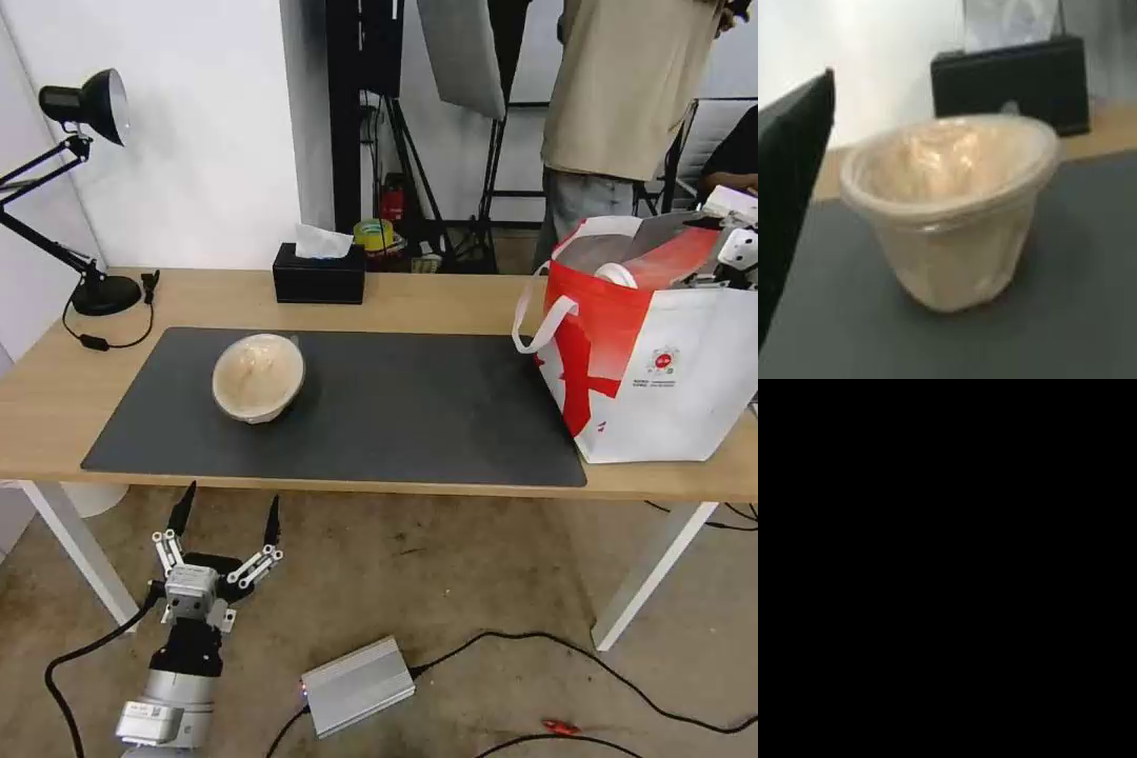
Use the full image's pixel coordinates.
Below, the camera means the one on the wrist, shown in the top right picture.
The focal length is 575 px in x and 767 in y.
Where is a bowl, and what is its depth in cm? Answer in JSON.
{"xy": [951, 207], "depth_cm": 31.2}
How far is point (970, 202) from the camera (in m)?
0.316
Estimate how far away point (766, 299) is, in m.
0.108
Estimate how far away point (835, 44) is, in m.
0.898
